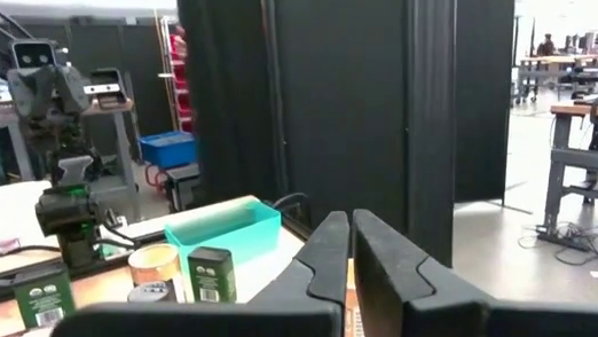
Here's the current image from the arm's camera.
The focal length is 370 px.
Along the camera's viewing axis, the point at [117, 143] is 2.90 m out.
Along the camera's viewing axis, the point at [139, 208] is 2.91 m out.
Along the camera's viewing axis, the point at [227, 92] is 1.49 m out.
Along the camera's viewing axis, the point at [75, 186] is 0.61 m out.
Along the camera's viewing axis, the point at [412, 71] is 1.60 m out.
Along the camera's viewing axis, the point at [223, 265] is 0.51 m out.
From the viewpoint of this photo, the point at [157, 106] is 3.68 m away.
